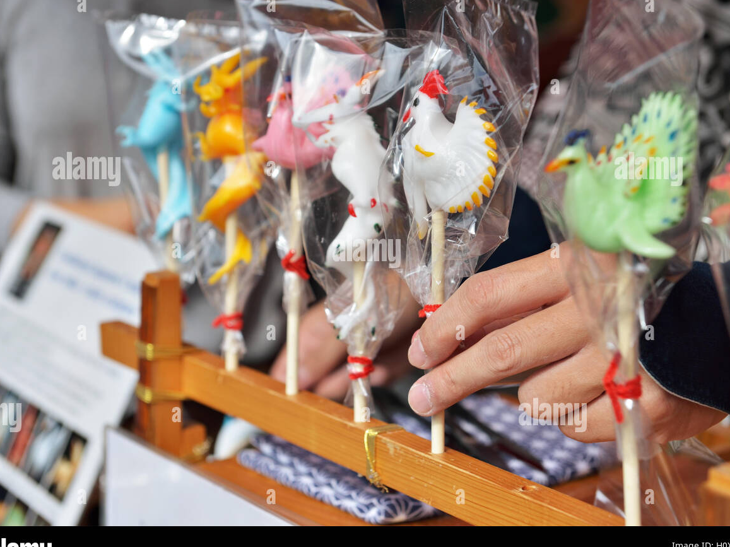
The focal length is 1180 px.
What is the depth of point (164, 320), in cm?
55.0
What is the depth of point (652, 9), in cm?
36.1
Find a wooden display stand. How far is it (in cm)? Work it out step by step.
Position in the image: (310, 428)
Edge pixels: (105, 346), (621, 522)
Span in pixels = √((621 - 105)² + (522 - 346)²) = 545 px
Physical span ≈ 22.5 cm
Depth = focal length · physical span / span in pixels = 1180 · 22.5 / 545 = 48.7 cm
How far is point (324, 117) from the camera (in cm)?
43.3
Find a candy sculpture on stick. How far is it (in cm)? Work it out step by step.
Position in the image: (631, 230)
Edge pixels: (628, 522), (644, 99)
Span in pixels = √((644 - 628)² + (522 - 99)²) = 423 px
Physical span ≈ 12.7 cm
Depth = focal length · physical span / span in pixels = 1180 · 12.7 / 423 = 35.4 cm
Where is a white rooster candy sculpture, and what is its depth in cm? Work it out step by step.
Position in the image: (443, 178)
Edge pixels: (434, 450), (440, 76)
Span in pixels = √((440 - 434)² + (450 - 76)²) = 374 px
Physical span ≈ 12.7 cm
Depth = focal length · physical span / span in pixels = 1180 · 12.7 / 374 = 40.1 cm
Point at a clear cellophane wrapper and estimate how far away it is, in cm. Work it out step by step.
Position in the image: (352, 197)
Edge pixels: (349, 39), (352, 400)
Span in pixels = √((352 - 349)² + (400 - 39)²) = 361 px
Physical span ≈ 13.4 cm
Depth = focal length · physical span / span in pixels = 1180 · 13.4 / 361 = 43.8 cm
